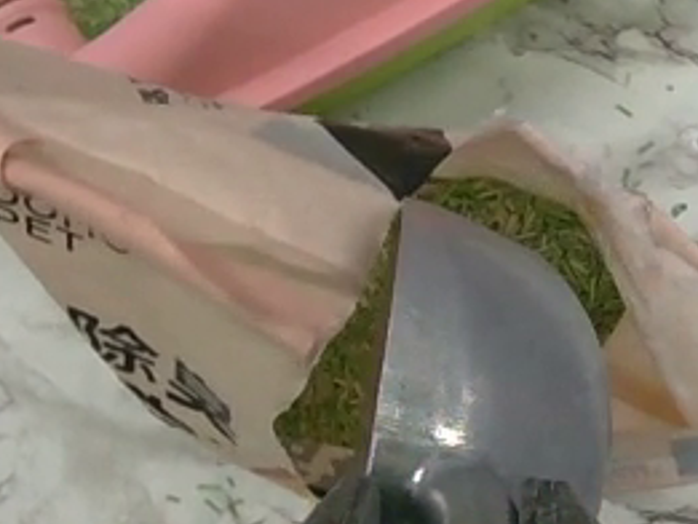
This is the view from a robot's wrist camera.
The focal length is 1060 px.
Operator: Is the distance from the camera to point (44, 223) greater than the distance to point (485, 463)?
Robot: Yes.
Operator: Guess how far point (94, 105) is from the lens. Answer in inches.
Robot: Roughly 9.0 inches.
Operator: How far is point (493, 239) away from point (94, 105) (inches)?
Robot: Roughly 3.7 inches.
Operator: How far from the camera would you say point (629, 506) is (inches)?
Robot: Roughly 16.3 inches.
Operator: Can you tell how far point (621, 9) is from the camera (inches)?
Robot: Roughly 18.0 inches.
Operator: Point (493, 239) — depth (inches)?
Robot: Roughly 7.1 inches.
